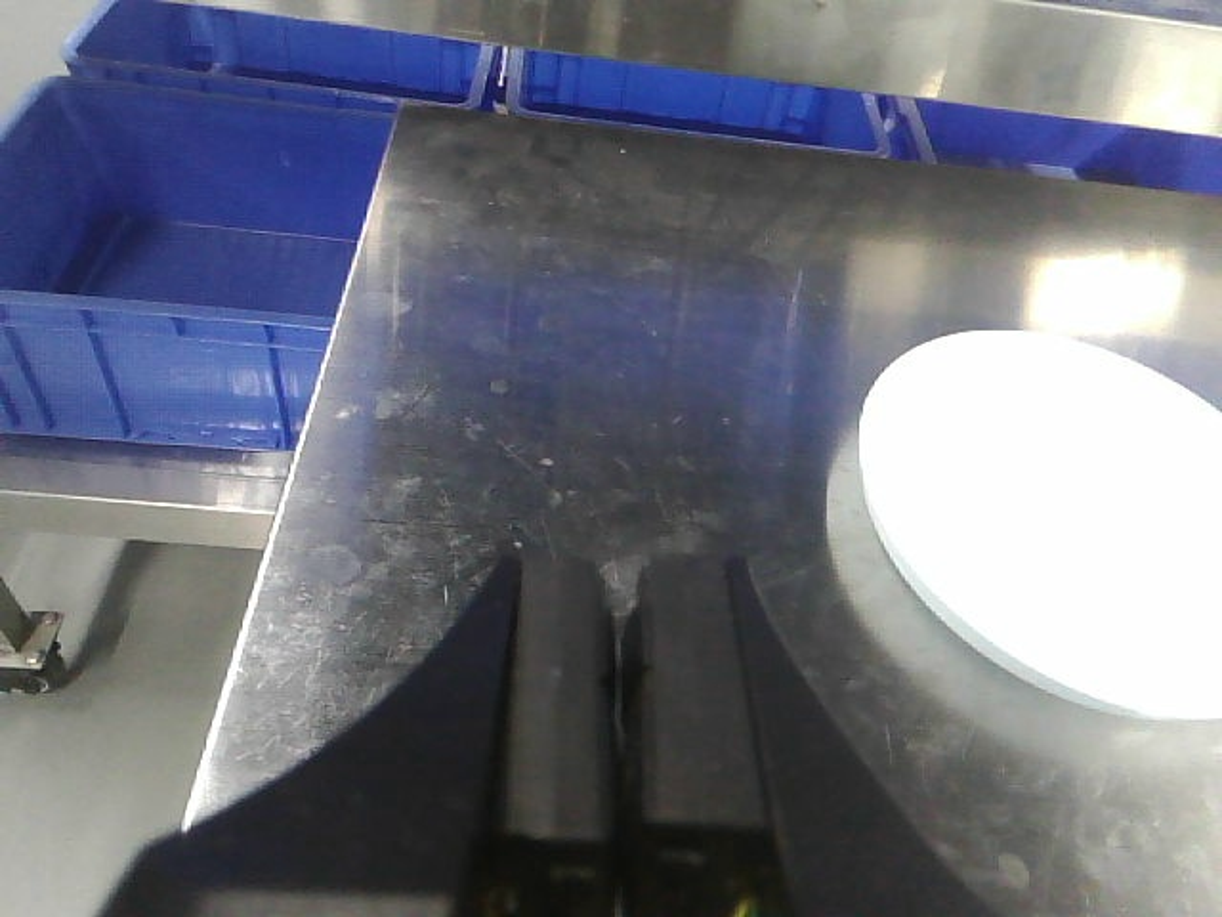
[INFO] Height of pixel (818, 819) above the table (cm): 21
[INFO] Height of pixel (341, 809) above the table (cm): 21
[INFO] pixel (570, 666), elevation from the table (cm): 20
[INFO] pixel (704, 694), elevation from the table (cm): 20
